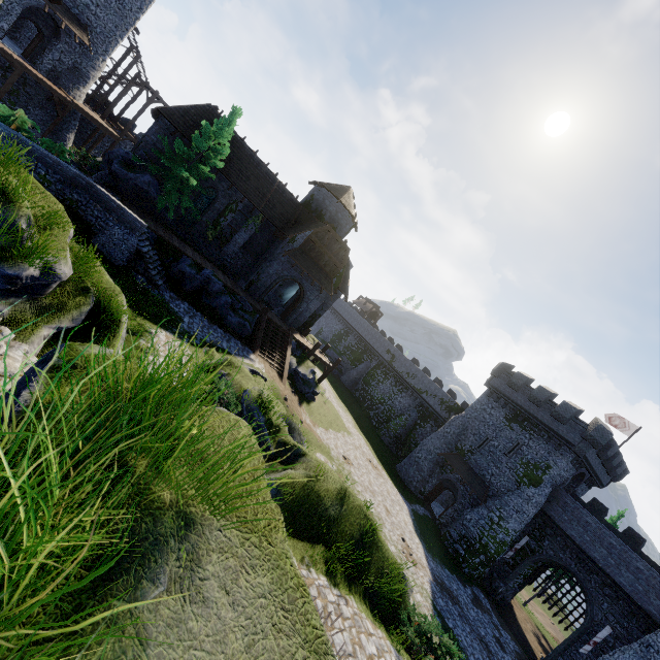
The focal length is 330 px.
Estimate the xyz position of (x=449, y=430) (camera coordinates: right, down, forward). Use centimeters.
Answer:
(1304, 1101, 3612)

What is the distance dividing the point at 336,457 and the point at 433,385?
912 inches

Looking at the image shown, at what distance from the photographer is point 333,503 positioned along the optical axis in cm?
1135

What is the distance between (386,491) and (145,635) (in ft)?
98.4

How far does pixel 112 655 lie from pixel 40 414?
4.19ft

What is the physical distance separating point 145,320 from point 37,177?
313 inches

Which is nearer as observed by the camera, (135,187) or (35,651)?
(35,651)

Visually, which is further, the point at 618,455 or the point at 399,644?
the point at 618,455

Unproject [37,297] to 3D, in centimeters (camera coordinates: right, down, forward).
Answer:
(-650, -72, 734)

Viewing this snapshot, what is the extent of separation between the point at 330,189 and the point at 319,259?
7331 millimetres

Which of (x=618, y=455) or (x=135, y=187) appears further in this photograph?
(x=618, y=455)

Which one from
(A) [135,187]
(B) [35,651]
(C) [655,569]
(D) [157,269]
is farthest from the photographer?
(C) [655,569]

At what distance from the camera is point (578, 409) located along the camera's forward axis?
29.3 meters

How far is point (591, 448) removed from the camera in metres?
27.8

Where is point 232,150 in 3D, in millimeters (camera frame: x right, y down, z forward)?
(-7840, -14476, 26547)

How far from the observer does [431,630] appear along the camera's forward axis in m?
10.8

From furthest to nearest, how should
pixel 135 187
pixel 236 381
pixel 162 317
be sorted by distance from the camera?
pixel 135 187 > pixel 162 317 > pixel 236 381

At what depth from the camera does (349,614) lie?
884cm

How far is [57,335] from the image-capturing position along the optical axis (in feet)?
25.6

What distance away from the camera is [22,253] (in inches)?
246

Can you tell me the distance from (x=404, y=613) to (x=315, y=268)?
77.9ft

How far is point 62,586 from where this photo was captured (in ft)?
4.52

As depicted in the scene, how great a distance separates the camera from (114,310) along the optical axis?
29.9ft
